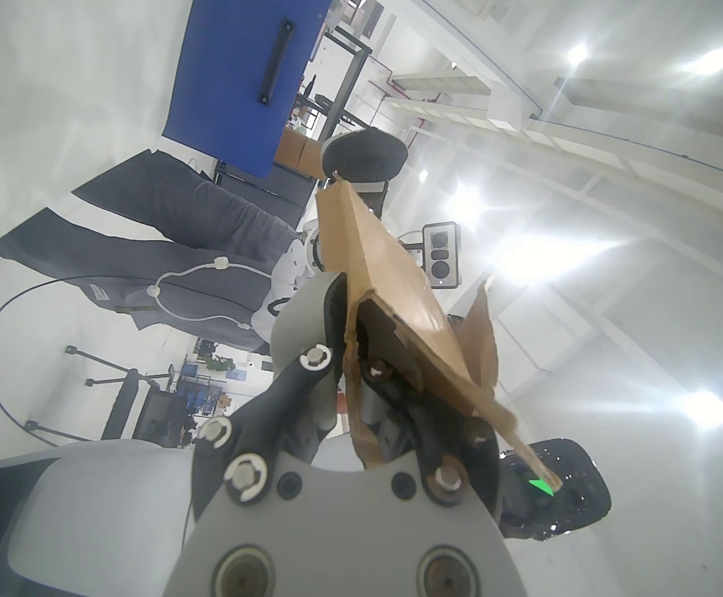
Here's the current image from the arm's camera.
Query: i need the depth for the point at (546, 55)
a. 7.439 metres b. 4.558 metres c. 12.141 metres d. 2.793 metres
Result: b
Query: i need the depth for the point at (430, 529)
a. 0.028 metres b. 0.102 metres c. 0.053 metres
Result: c
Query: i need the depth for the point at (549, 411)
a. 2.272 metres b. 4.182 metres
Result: b
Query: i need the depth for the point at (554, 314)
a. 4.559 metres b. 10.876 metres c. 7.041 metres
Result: a
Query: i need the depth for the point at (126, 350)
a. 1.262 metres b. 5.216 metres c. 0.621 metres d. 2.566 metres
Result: d
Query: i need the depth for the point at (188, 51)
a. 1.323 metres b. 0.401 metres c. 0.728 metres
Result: b
